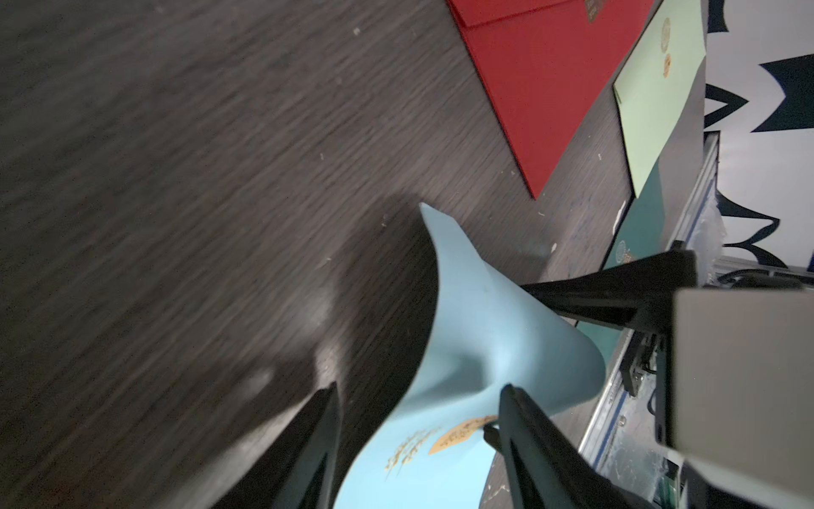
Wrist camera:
Turn this photo 90° to the right: does the dark green paper envelope near (637, 242) end up below or above the light blue envelope near (501, 340)?
Answer:
Below
Shifting my gaze from the light blue envelope near (501, 340) to the dark green paper envelope near (637, 242) in this shot, do my eyes move left or right?
Answer:
Right
If the light blue envelope near (501, 340) and the dark green paper envelope near (637, 242) were towed in a line straight toward the camera, would the light blue envelope near (501, 340) be in front?
Answer:
Yes
If y coordinates were measured upward from the bottom edge of the photo, which of the dark green paper envelope near (637, 242) or the light blue envelope near (501, 340) would have the smaller y?
Answer:
The light blue envelope
If the camera faces along -z, as in OpenGL, which would have the smaller z coordinate, the dark green paper envelope near (637, 242) or the light blue envelope near (501, 340)?
Answer:
The dark green paper envelope
